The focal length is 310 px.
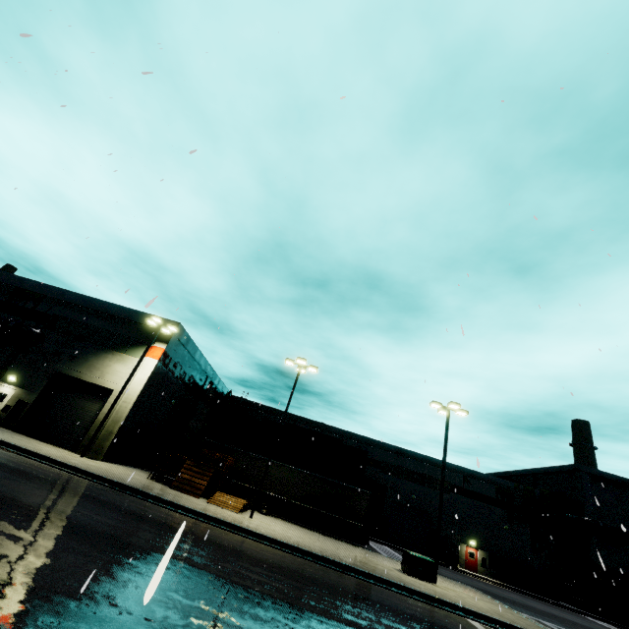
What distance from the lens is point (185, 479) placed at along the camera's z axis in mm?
20078

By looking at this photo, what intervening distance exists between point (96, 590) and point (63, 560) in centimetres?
125

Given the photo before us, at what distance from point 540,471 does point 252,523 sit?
51.4 metres

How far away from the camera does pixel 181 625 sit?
16.8 feet

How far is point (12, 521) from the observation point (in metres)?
6.97

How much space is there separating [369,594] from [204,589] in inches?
292

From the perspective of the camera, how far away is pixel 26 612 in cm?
415

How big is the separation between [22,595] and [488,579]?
45.0 m

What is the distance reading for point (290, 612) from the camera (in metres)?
7.16

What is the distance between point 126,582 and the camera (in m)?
5.94

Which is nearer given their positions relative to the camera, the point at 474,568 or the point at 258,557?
the point at 258,557

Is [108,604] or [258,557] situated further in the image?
[258,557]

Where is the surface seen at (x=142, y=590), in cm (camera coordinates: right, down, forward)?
(-320, 512, 584)

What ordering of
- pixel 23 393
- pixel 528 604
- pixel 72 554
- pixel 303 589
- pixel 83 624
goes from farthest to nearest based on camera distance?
pixel 528 604 → pixel 23 393 → pixel 303 589 → pixel 72 554 → pixel 83 624

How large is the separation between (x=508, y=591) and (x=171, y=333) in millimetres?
41031

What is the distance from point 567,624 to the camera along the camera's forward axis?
70.2 ft

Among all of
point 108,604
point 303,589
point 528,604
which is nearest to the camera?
point 108,604

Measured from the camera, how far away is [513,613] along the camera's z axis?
16.0 meters

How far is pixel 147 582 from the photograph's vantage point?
6.25m

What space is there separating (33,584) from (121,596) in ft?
4.35

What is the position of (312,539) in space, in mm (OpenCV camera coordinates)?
(-143, 13043, 18266)

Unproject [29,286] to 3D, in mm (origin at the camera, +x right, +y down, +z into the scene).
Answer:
(-24738, -2435, 27344)

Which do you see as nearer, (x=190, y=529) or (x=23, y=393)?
(x=190, y=529)
